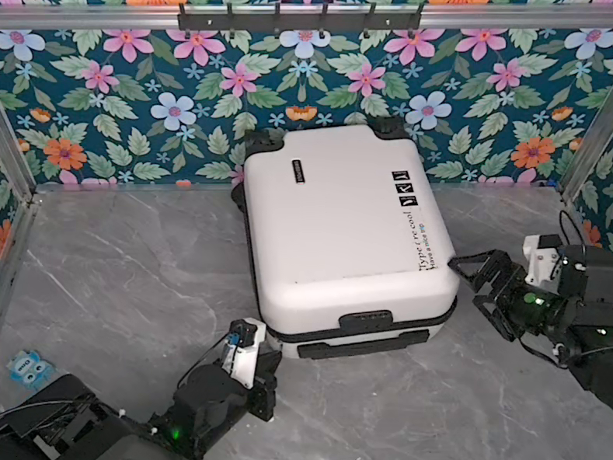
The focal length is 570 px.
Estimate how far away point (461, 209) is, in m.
1.189
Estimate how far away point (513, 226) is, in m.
1.158
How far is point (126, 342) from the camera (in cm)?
100.0
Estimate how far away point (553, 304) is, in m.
0.721
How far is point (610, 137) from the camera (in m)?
1.122
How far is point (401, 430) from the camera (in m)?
0.891
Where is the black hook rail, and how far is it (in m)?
(325, 19), 0.924 m
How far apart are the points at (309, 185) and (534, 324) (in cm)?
39.6
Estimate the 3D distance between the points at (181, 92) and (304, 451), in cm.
67.5
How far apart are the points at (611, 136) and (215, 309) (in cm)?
84.1
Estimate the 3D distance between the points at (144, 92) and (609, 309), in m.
0.839
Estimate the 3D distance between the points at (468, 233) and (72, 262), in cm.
78.9
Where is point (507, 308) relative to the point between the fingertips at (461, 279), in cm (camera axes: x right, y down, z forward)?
2.9, 3.2, -9.6
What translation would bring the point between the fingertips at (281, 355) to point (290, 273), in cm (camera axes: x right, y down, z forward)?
1.1, -13.1, -4.8
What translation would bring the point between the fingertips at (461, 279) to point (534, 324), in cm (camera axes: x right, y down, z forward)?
5.2, 5.0, -12.7
